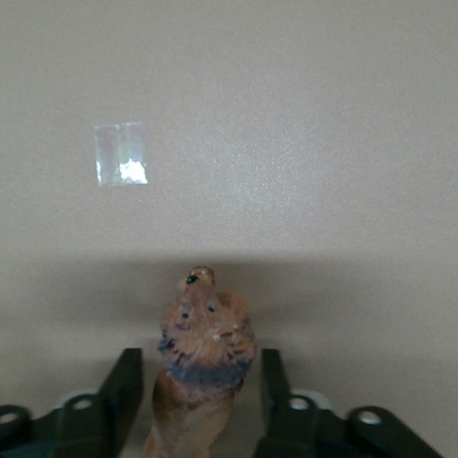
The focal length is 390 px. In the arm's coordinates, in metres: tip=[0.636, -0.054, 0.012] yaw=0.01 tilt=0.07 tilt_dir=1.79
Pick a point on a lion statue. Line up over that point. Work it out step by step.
Lion statue: pixel (201, 338)
Where the gripper would land: (200, 370)
Gap right in the image ≈ 0.005 m
Gap up in the image ≈ 0.030 m
Image right, in the arm's axes = (cos(yaw), sin(yaw)) = (cos(0.01), sin(0.01)) = (1.000, 0.010)
Image up, in the arm's axes = (-sin(yaw), cos(yaw)) = (-0.010, 1.000)
Move = gap right · image right + gap up · image up = 0.005 · (1.000, 0.010) + 0.030 · (-0.010, 1.000) = (0.005, 0.030) m
Target = tip + move = (0.636, -0.054) + (0.005, 0.030) = (0.641, -0.024) m
Distance to move = √(0.005² + 0.030²) = 0.030 m
Already lined up (within 0.02 m)? 0.030 ≥ 0.02, so no
